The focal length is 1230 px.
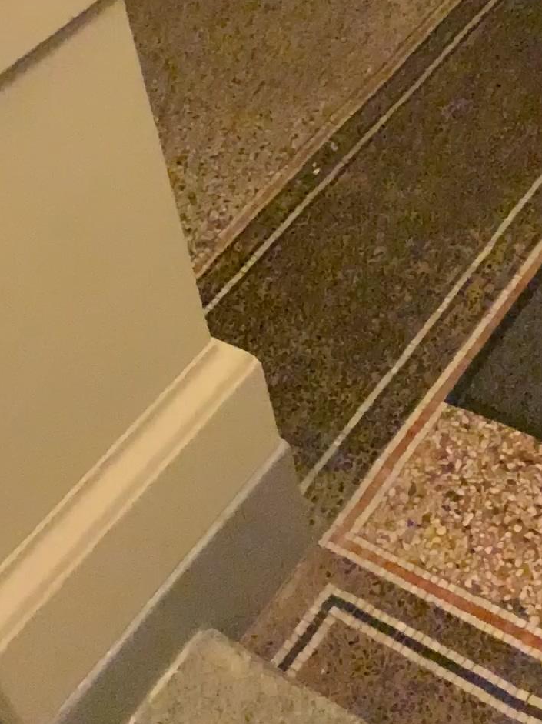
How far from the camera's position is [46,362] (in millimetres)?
1583

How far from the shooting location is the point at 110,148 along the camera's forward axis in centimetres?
154

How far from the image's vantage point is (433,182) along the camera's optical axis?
9.56 ft

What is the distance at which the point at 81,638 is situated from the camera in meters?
1.80

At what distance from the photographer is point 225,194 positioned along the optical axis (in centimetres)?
299

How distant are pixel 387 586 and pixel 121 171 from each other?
3.13 ft

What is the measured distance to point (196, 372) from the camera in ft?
6.06

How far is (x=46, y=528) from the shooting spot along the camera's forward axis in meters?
1.70

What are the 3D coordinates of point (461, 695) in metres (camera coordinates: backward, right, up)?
(-2.01, 0.30, -0.52)

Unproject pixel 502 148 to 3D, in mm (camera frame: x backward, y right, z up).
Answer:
(-2963, 558, 516)

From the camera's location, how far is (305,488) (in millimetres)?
2296

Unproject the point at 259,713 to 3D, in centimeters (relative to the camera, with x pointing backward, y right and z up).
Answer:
(-191, -2, -52)

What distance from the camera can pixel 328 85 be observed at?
3265 millimetres
